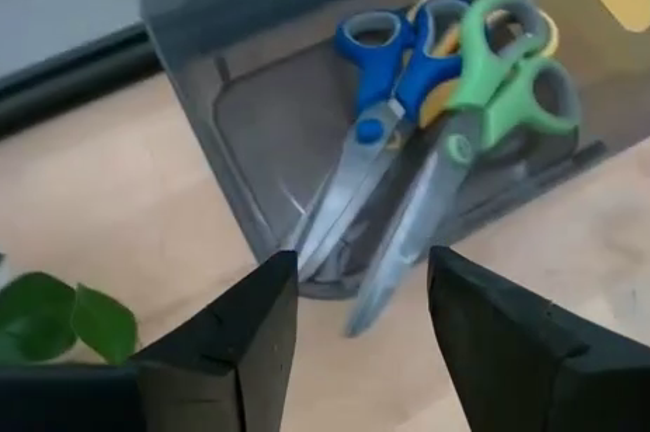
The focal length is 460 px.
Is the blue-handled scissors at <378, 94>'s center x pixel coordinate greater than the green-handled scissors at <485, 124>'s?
no
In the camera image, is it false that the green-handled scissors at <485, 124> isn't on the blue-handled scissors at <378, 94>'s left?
no
